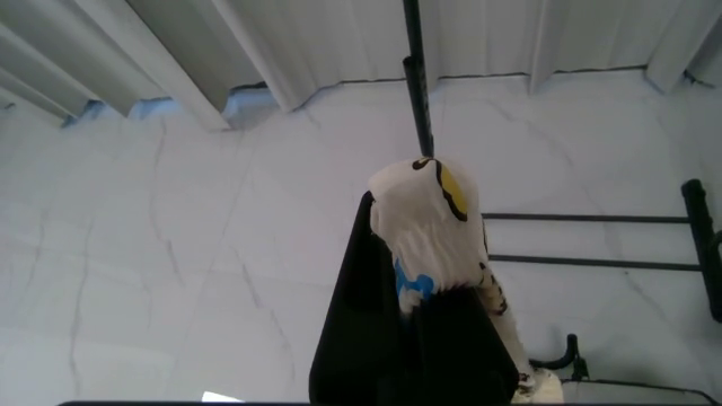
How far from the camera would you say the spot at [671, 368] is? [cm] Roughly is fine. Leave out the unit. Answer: 92
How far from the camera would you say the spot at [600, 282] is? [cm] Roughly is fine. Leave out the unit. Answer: 104
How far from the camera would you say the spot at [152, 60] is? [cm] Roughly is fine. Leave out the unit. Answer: 136
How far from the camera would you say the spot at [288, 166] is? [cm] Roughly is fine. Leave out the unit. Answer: 149
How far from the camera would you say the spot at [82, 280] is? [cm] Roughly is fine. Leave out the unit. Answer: 147
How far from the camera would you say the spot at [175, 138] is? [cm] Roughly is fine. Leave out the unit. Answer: 172
